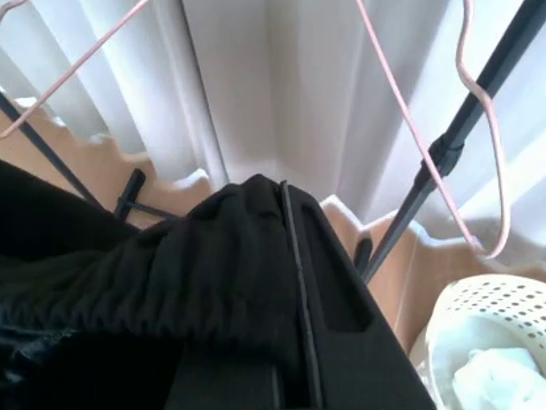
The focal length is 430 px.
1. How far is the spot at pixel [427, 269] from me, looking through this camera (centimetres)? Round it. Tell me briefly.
Looks like 127 cm.
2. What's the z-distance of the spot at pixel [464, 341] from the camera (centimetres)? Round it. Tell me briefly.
Maybe 116 cm.
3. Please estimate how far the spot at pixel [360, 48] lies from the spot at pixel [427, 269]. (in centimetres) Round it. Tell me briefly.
approx 73 cm
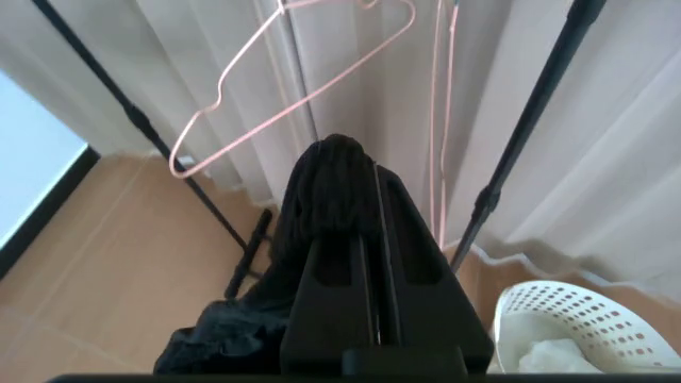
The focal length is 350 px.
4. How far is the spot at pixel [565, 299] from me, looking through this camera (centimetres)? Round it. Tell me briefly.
Looks like 101 cm.
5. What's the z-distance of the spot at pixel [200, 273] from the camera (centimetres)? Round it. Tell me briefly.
Maybe 144 cm.
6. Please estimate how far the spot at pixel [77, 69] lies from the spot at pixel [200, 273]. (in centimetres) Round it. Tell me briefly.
approx 86 cm
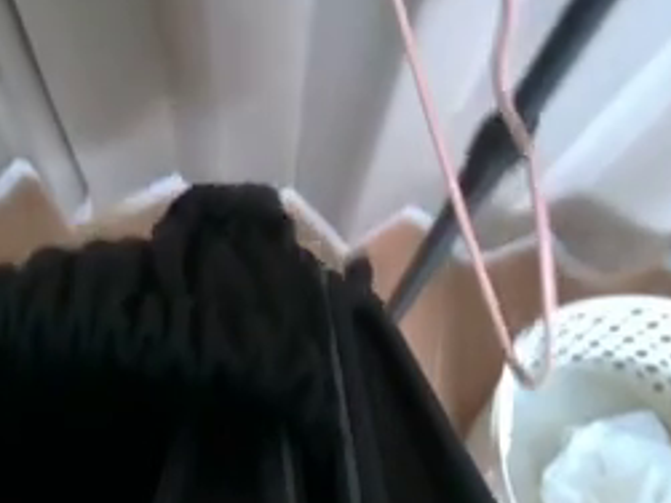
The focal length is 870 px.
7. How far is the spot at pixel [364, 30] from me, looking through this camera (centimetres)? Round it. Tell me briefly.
Looks like 91 cm.
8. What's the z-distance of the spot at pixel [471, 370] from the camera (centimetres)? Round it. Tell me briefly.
Maybe 136 cm.
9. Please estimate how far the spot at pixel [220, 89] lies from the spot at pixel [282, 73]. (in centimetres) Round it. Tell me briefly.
approx 9 cm
